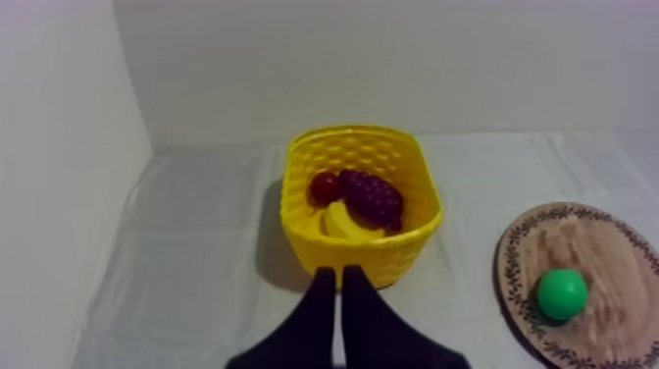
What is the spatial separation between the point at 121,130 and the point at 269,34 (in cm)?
32.0

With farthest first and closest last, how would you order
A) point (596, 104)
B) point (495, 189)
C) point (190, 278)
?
point (596, 104) > point (495, 189) > point (190, 278)

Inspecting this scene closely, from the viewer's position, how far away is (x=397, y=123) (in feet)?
2.436

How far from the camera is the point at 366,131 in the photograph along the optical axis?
1.918ft

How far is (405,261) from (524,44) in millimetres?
508

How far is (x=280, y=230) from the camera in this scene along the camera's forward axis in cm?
57.1

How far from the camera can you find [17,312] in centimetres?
31.1

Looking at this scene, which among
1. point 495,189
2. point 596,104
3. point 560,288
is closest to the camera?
point 560,288

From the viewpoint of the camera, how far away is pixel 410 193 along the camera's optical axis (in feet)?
1.797

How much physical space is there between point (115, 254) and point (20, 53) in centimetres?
35.6

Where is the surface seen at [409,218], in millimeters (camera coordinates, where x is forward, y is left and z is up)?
(528, -113, -43)

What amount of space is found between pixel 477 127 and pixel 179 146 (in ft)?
2.052

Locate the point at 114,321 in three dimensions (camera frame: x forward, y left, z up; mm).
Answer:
(457, 309, -192)

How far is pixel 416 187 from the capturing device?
1.724 feet

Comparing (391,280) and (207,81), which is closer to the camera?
(391,280)

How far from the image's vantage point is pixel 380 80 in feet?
2.247

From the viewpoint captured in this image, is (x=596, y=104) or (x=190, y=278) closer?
(x=190, y=278)

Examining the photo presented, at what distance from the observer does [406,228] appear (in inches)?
20.86

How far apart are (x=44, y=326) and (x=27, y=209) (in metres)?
0.150

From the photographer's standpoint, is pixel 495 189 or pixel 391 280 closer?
pixel 391 280

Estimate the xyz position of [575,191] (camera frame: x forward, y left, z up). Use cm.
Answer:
(60.7, -46.4, -0.8)

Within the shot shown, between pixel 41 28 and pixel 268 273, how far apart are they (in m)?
0.465

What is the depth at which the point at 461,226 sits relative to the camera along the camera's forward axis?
56.2 cm
